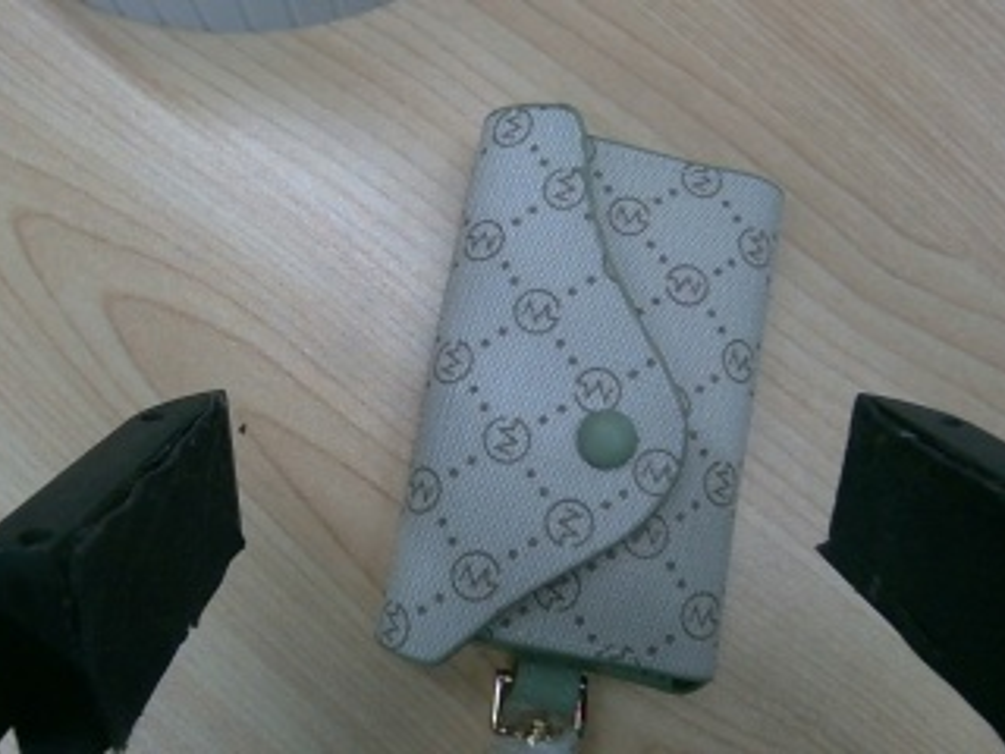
need width of the patterned key pouch
In centimetres, please. Use a full sentence. -> From the image, the width of the patterned key pouch is estimated at 6.2 centimeters.
Please tell me how long the patterned key pouch is. In centimetres, please. Use a full sentence. -> End to end, the patterned key pouch spans about 9.9 centimeters.
